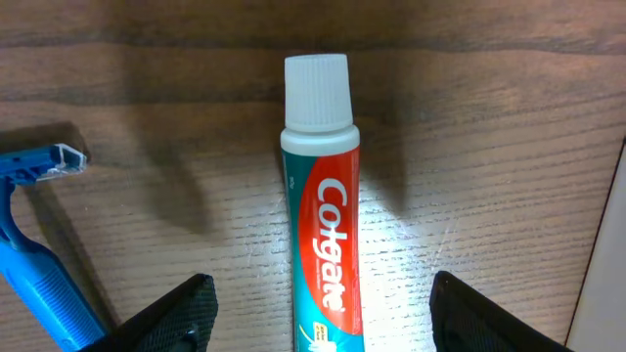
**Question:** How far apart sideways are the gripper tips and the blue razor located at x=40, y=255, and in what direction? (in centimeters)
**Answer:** left by 8.1 cm

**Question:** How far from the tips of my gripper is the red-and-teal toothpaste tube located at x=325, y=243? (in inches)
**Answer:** 0.6 in

